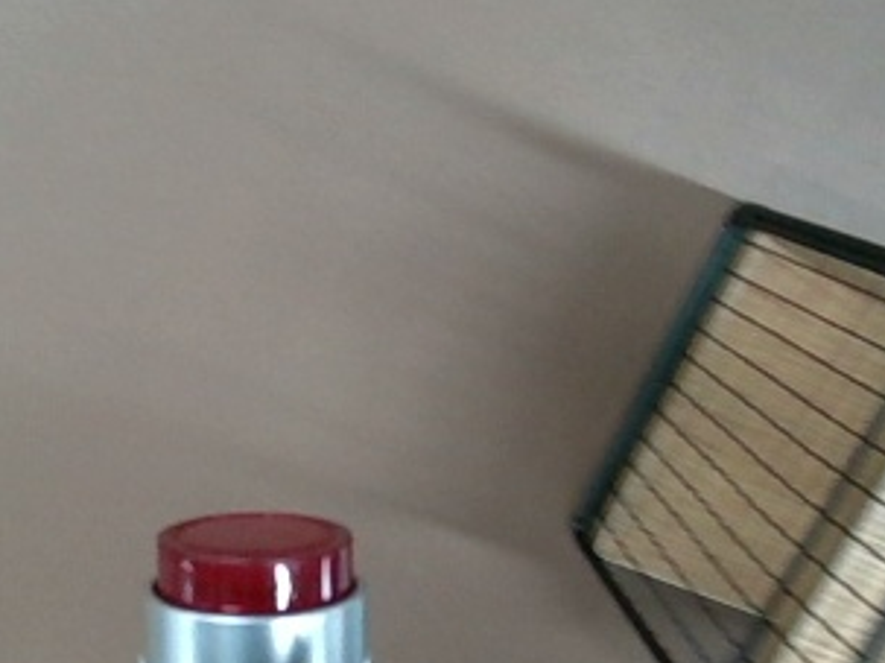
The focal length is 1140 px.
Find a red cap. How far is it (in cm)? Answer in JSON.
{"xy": [258, 570], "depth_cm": 12.7}
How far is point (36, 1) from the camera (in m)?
0.415
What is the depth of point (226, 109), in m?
0.432
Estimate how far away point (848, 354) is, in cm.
36.4
